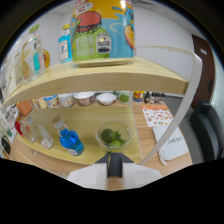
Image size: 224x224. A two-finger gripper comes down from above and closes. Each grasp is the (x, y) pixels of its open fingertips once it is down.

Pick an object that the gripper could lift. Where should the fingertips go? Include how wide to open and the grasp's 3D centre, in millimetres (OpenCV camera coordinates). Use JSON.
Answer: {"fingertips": [[53, 146], [75, 120]], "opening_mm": 65, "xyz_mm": [-82, 34, 132]}

